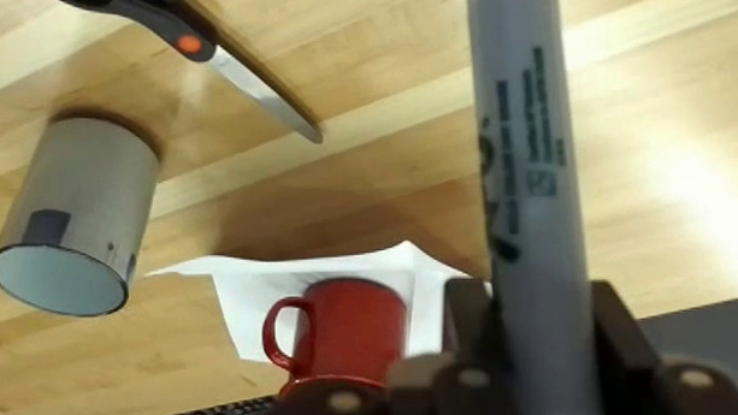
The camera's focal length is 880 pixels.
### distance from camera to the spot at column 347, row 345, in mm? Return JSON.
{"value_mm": 588}

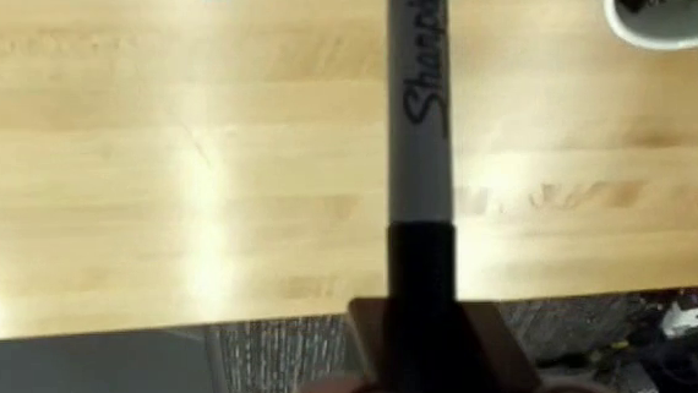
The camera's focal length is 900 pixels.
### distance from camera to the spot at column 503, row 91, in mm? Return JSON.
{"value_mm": 407}

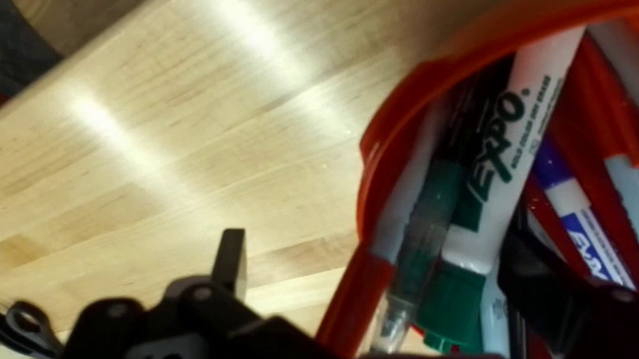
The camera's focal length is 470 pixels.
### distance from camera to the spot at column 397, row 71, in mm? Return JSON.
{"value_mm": 200}

